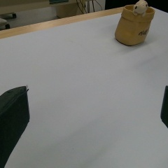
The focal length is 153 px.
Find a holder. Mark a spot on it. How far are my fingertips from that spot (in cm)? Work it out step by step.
Where the fingertips would meet: at (92, 94), depth ≈ 11.4 cm
Holder: at (134, 26), depth ≈ 34.6 cm
Ahead = object depth − fingertip depth = 34.6 − 11.4 = 23.2 cm
Right of the fingertips ≈ 11.6 cm
Down from the fingertips ≈ -13.8 cm
Total distance = √(ahead² + right² + down²) = √(23.2² + 11.6² + (-13.8)²) = 29.4 cm
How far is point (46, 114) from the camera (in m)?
0.221
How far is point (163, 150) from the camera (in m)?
0.189
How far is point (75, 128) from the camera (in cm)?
20.6
